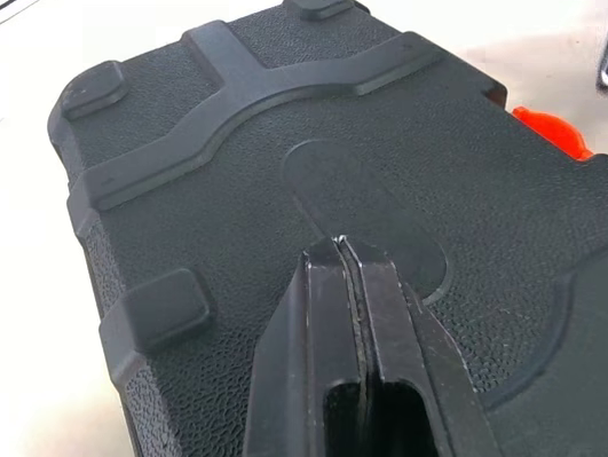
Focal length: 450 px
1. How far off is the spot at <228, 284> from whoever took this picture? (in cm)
Roughly 11.5 centimeters.
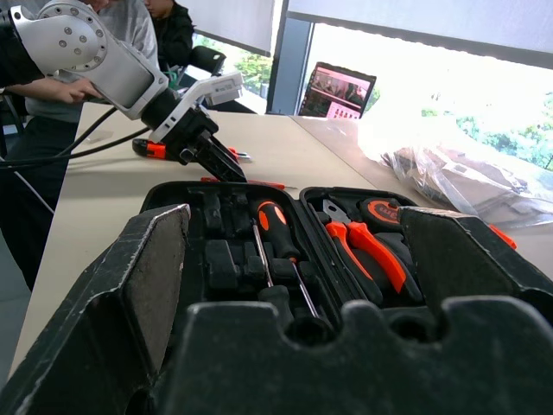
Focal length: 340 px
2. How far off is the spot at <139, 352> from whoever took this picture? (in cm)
Roughly 6.4 centimeters.
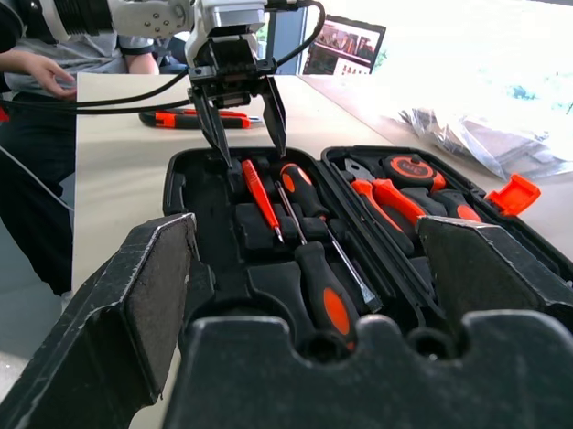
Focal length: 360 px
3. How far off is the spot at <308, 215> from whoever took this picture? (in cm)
Roughly 29.8 centimeters.
